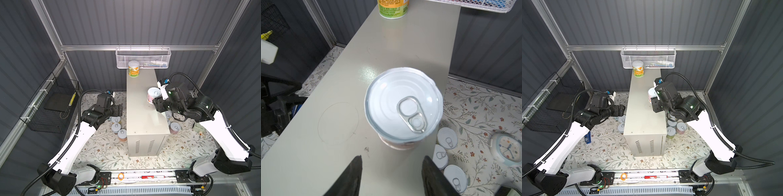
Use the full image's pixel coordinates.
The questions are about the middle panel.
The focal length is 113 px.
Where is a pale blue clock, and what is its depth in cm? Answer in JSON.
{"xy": [506, 149], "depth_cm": 42.3}
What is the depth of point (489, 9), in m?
0.270
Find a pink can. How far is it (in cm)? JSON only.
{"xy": [402, 104], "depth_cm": 10.7}
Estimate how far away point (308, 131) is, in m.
0.164
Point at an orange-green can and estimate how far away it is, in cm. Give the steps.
Location: (393, 8)
Edge pixels: (378, 9), (408, 9)
Size in the image = 408 − 378 = 30 px
Real size ≈ 6.9 cm
Depth = focal length × real size ÷ size in the image = 113 × 6.9 ÷ 30 = 26.0 cm
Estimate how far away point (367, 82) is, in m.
0.195
